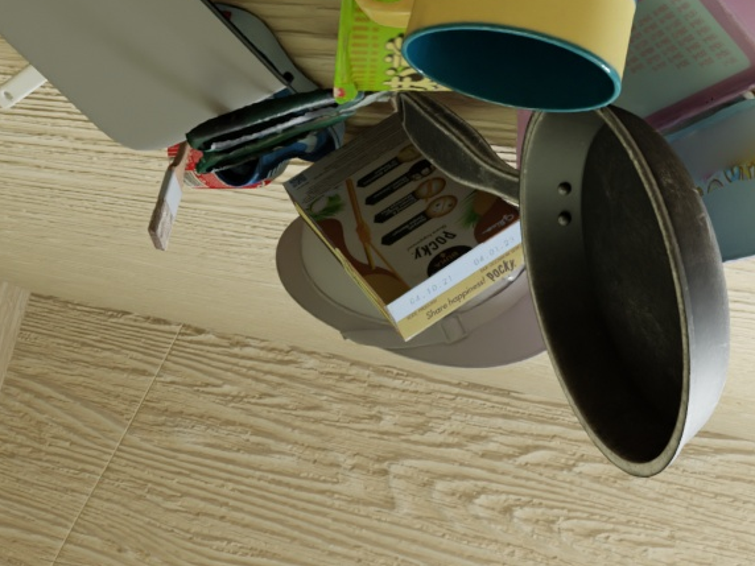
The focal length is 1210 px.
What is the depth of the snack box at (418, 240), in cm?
81.9
